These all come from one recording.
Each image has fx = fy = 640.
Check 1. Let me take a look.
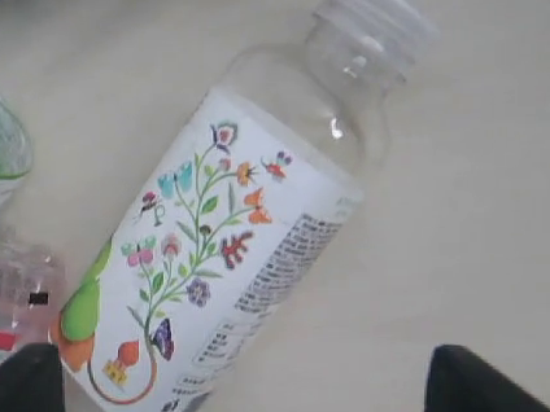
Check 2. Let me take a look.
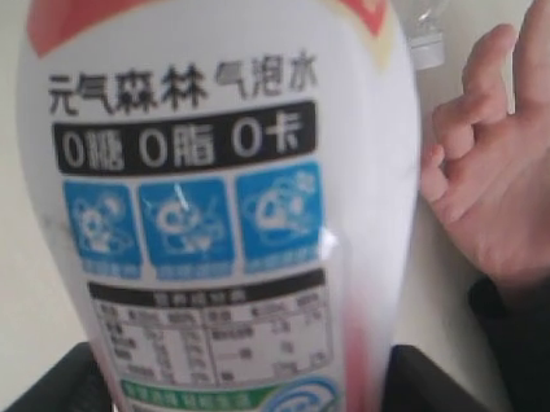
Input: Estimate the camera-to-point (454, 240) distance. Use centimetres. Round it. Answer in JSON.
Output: {"value_cm": 39}
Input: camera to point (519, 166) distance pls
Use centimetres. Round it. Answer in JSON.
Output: {"value_cm": 36}
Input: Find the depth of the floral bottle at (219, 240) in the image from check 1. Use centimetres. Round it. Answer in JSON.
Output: {"value_cm": 21}
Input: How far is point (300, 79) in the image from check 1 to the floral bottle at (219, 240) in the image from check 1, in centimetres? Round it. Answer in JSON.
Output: {"value_cm": 6}
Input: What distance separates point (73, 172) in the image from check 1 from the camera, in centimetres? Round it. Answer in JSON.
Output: {"value_cm": 30}
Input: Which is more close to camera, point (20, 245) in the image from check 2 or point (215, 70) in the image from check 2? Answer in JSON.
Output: {"value": "point (215, 70) in the image from check 2"}
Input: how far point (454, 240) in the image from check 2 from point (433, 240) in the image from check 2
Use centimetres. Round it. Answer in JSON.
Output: {"value_cm": 2}
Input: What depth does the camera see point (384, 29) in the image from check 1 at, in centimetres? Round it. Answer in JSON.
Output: {"value_cm": 21}
